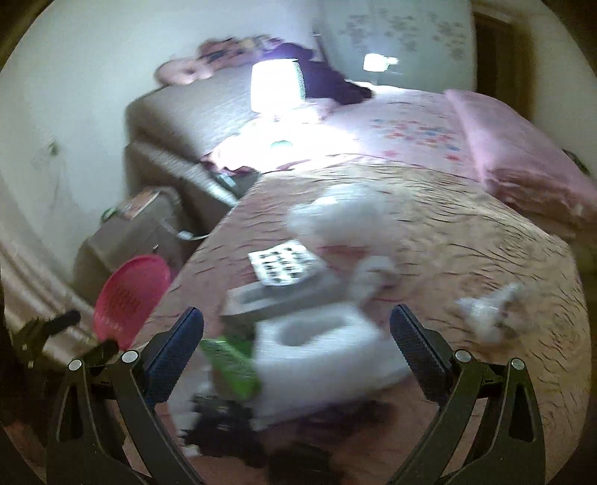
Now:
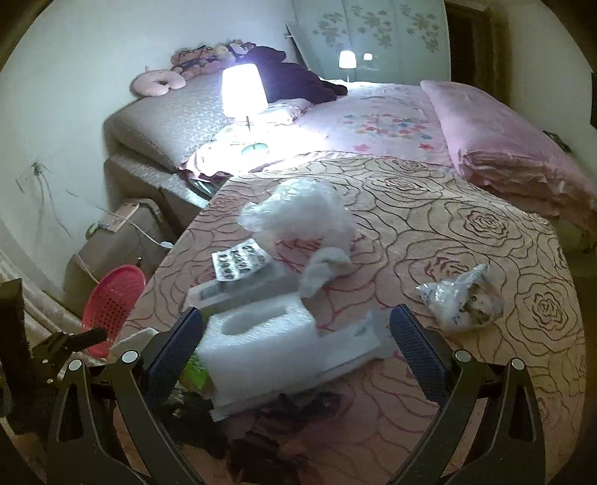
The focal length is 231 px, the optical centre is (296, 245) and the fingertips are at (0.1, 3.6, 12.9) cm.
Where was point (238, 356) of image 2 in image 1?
[295, 367]
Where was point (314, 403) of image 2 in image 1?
[359, 412]
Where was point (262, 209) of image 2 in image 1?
[312, 212]
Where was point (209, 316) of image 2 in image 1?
[253, 323]
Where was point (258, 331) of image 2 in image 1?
[317, 343]
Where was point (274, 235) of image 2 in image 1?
[322, 239]
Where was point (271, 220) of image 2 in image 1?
[321, 223]
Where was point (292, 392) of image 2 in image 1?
[341, 402]
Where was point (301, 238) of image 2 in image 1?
[348, 244]
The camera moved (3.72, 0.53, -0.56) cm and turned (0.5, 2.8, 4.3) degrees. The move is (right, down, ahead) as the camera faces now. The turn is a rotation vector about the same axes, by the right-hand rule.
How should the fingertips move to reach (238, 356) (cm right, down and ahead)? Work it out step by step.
Match in image 1: (295, 367)
Lens distortion: too large to triangulate
Depth by eye ≈ 12.7 cm
Right of the camera ≈ -3.6 cm
Down from the camera ≈ 6.8 cm
Offset = (right, down, depth) - fingertips = (-3.6, 6.8, 12.7) - (0.1, 3.6, 12.9) = (-3.7, 3.2, -0.2) cm
Between the fingers? no
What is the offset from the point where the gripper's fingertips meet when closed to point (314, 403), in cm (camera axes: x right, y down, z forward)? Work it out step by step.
Match in image 1: (359, 412)
Lens distortion: too large to triangulate
Depth by eye ≈ 13.0 cm
Right of the camera ≈ 1.2 cm
Down from the camera ≈ 10.8 cm
Offset = (right, down, depth) - fingertips = (1.2, 10.8, 13.0) - (0.1, 3.6, 12.9) = (1.1, 7.2, 0.1) cm
Between the fingers? no
